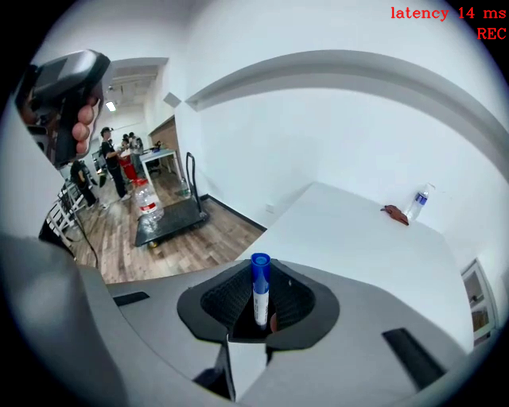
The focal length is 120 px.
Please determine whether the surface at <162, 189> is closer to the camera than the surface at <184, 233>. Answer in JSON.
{"result": false}

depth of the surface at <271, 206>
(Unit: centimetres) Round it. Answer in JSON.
{"result_cm": 104}

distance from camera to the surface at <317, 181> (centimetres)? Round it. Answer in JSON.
{"result_cm": 70}

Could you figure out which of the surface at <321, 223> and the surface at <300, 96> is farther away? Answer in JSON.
{"result": "surface at <300, 96>"}

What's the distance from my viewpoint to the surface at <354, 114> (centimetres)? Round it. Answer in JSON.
{"result_cm": 42}

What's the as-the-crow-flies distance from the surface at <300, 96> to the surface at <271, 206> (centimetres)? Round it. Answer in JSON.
{"result_cm": 83}

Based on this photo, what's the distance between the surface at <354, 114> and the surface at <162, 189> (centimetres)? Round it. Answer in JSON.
{"result_cm": 278}

